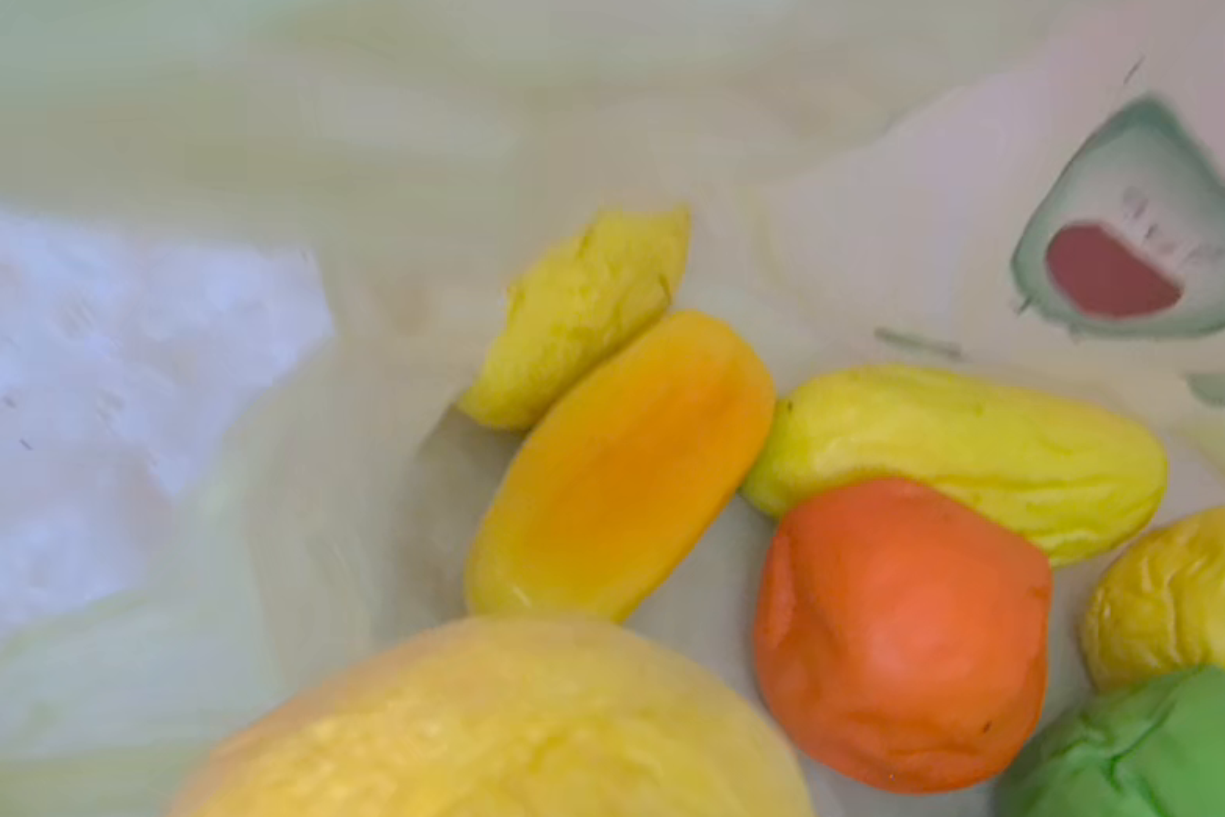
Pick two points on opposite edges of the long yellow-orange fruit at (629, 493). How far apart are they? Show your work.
Physical span ~ 5.1 cm
Opposite edges: (541, 421), (692, 545)
Span in the image = sqrt((692 - 541)**2 + (545 - 421)**2) = 195 px
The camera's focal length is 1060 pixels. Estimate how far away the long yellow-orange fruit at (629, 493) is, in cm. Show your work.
Depth = focal length * physical span / span in the image = 1060 * 5.1 / 195 = 27.7 cm
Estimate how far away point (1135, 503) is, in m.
0.316
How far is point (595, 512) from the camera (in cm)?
27.6
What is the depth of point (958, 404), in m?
0.312
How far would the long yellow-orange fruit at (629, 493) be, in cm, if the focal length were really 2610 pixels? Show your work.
Depth = focal length * physical span / span in the image = 2610 * 5.1 / 195 = 68.3 cm
